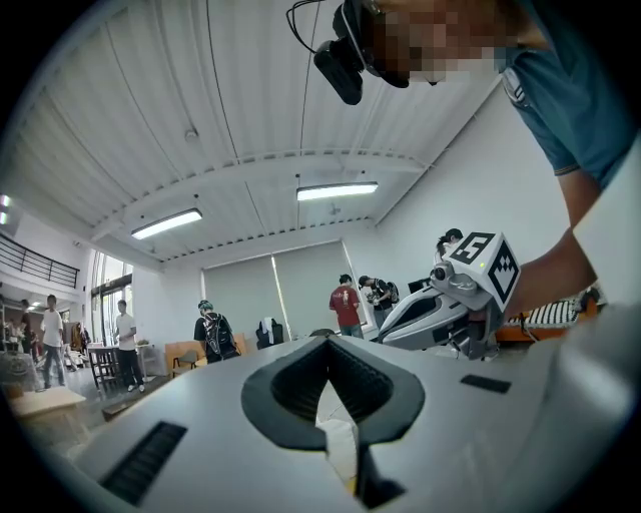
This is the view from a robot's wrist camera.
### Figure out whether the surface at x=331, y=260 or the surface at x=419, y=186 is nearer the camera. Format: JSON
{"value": "surface at x=419, y=186"}

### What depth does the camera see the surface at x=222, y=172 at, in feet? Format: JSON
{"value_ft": 4.4}

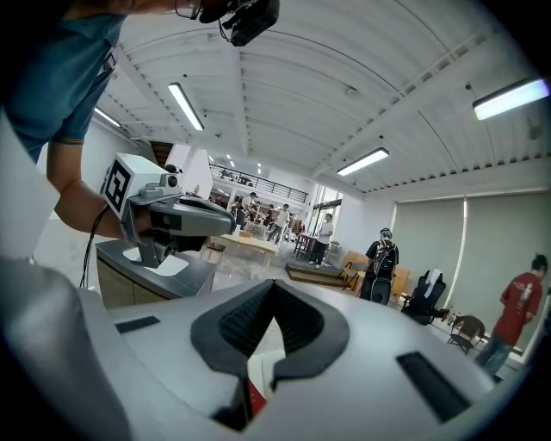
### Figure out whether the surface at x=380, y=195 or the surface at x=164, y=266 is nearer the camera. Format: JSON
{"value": "surface at x=164, y=266"}

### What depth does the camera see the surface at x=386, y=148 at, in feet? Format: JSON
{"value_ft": 5.1}

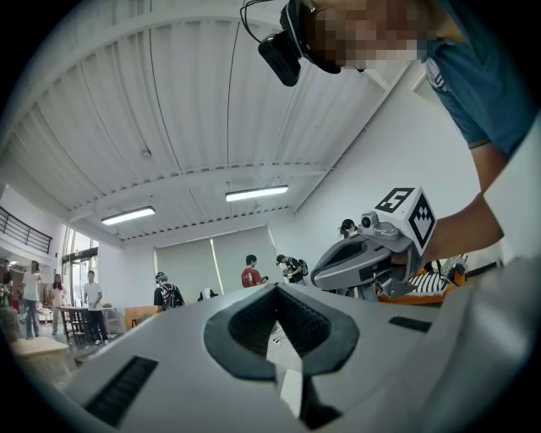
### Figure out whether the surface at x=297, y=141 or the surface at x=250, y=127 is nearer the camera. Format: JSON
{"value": "surface at x=250, y=127"}

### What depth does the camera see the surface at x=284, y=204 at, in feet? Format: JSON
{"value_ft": 12.4}

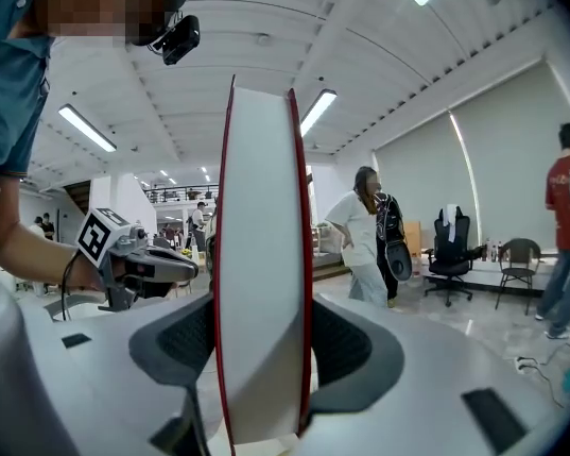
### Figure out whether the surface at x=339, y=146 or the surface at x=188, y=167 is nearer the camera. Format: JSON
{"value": "surface at x=188, y=167"}

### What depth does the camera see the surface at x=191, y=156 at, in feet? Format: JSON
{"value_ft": 9.1}

